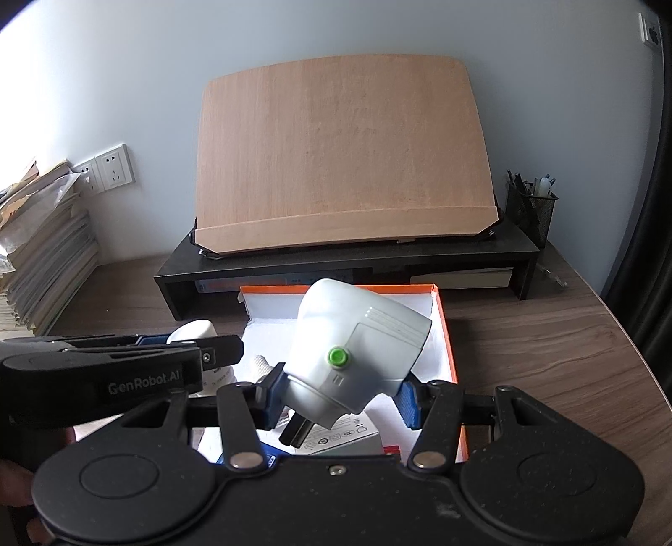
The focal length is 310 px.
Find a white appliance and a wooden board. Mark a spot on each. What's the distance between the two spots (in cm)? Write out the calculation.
White appliance: at (357, 353), depth ≈ 11.5 cm
Wooden board: at (345, 156), depth ≈ 36.6 cm
Gap across the image ≈ 19.7 cm
Depth gap = 36.6 - 11.5 = 25.1 cm
Total distance = √(gap across the image² + depth gap²) = √(19.7² + 25.1²) = 31.9 cm
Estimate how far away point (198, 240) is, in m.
0.371
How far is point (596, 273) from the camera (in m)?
0.599
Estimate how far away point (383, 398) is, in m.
0.285
